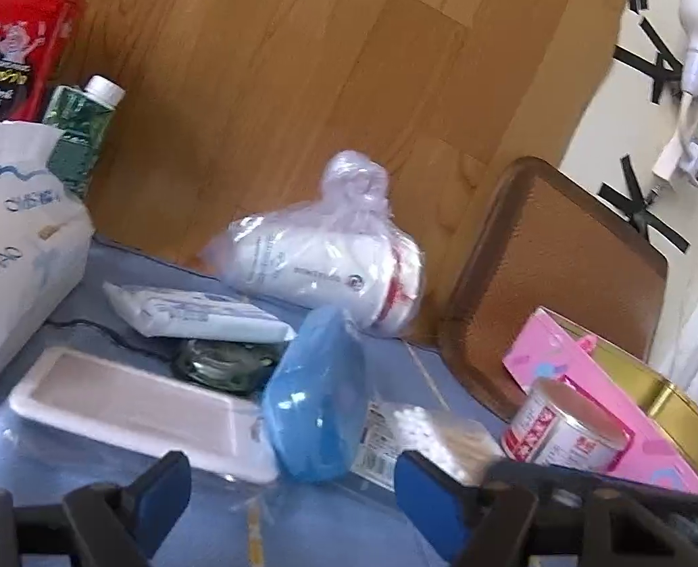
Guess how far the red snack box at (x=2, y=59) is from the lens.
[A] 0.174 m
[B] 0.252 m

B

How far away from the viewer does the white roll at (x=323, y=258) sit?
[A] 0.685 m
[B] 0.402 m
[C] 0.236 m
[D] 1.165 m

B

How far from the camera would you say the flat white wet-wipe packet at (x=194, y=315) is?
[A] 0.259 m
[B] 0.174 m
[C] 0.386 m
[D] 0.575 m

A

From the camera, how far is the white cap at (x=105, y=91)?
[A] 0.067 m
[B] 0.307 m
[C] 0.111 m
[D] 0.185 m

B

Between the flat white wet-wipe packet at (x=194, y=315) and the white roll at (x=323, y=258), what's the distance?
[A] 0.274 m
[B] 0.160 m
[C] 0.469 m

B

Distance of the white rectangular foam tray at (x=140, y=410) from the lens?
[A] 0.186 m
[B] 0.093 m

A

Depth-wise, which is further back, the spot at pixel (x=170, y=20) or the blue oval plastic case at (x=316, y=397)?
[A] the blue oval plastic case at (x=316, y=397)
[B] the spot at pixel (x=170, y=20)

B

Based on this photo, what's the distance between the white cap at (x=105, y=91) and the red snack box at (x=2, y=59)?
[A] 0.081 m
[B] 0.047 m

A

